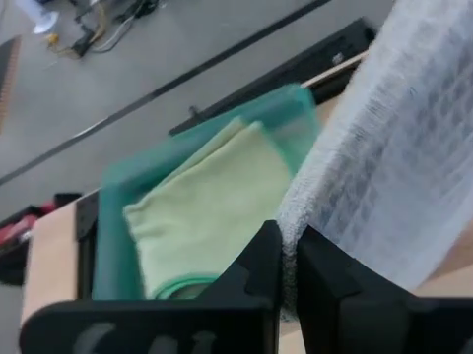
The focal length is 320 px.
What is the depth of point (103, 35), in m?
2.501
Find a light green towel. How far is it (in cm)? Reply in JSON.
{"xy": [196, 219], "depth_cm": 34.9}
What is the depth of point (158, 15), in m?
2.313
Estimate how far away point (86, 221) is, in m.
0.433
